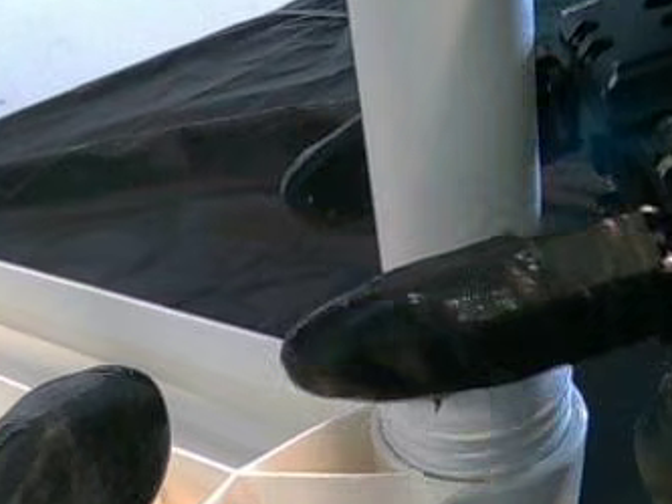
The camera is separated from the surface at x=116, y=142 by 489 mm.
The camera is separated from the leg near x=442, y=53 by 152 mm.
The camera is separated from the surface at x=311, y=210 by 217 mm.
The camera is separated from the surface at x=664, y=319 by 141 mm.
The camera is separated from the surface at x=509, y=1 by 149 mm.
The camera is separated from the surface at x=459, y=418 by 187 mm.
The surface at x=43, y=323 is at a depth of 295 mm.
